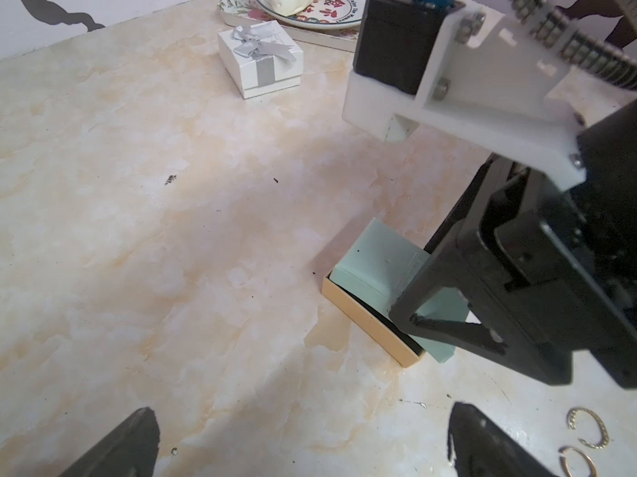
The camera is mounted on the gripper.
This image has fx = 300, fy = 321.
Does the grey bow at (256,52) lie closer than 20 centimetres to the tips of the claw? Write 1 for yes and 0 for no. -> 0
What distance lies between the mint-green lid at (374,262) and the tips of the gripper? Write numbers in words. -> eleven centimetres
